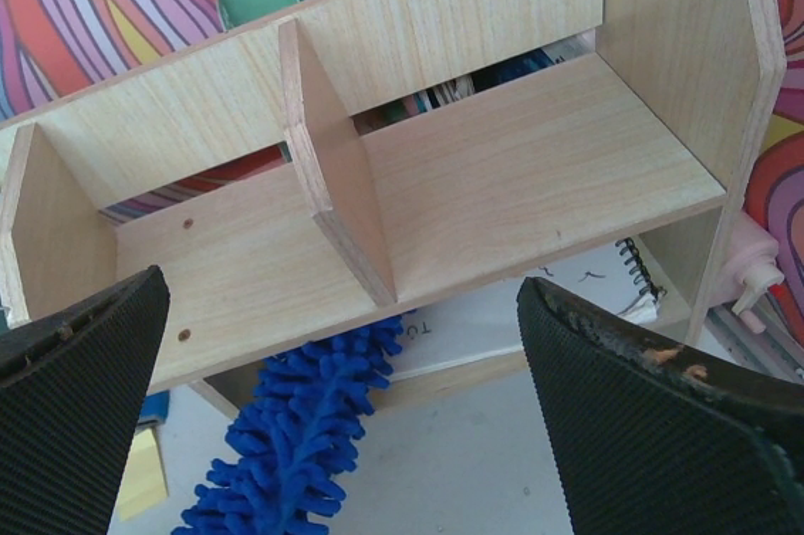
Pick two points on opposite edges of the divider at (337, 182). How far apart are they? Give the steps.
True span ≈ 16.3 cm
Edges: (289, 22), (372, 299)
Span in the image = √((372 - 289)² + (299 - 22)²) = 289 px
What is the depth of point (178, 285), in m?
0.372
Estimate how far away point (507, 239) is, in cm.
31.7
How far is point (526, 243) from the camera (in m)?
0.312
